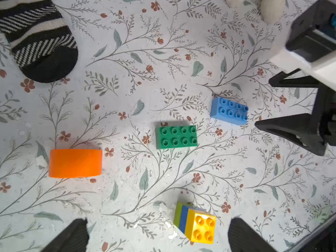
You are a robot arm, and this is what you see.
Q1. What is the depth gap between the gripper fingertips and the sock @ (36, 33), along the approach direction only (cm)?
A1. About 19.1 cm.

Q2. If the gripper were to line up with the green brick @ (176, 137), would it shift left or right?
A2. Looks like right.

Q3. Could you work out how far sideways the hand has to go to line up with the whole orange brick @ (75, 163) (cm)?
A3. Just about 10.3 cm left.

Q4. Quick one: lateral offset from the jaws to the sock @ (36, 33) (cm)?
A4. About 16.5 cm left.

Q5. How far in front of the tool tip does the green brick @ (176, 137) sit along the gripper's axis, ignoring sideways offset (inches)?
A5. 6.5 in in the pointing direction.

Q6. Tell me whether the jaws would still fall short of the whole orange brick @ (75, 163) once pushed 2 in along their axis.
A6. Yep

